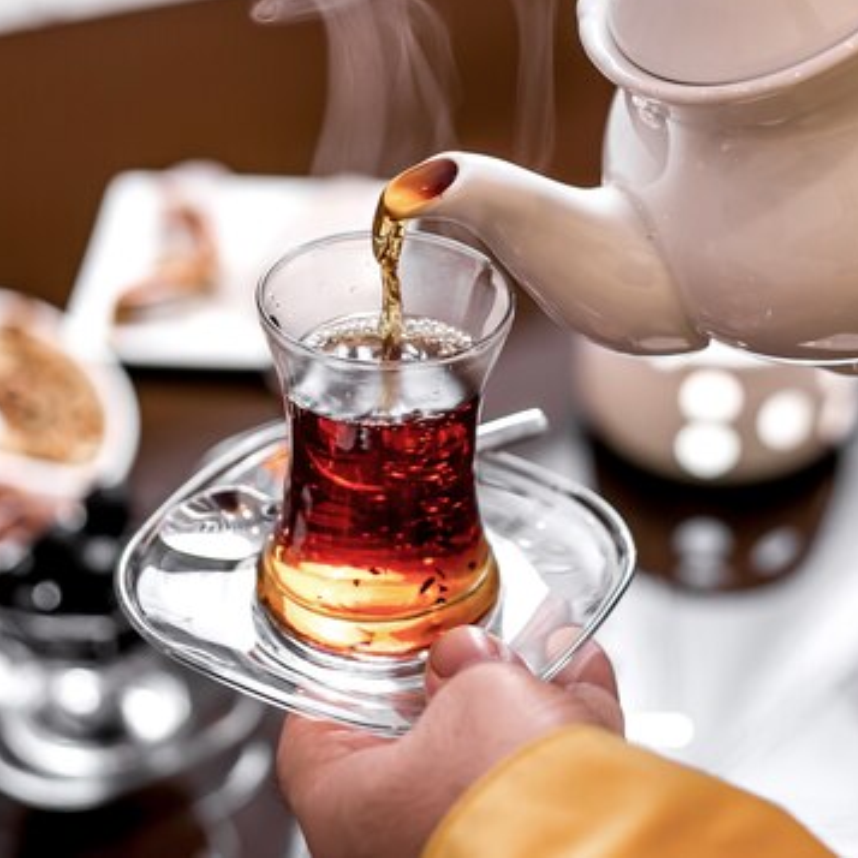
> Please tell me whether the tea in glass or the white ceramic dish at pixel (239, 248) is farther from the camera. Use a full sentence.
Ranking the tea in glass and the white ceramic dish at pixel (239, 248) by depth, the farther comes out as the white ceramic dish.
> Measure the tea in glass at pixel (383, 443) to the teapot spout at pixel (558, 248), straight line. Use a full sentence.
From the tea in glass at pixel (383, 443) to the teapot spout at pixel (558, 248) it is 7 centimeters.
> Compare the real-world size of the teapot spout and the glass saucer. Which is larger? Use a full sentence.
Between the teapot spout and the glass saucer, the one that would be longer end to end is the glass saucer.
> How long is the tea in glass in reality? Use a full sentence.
Measured along its longest side, the tea in glass is about 10 centimeters.
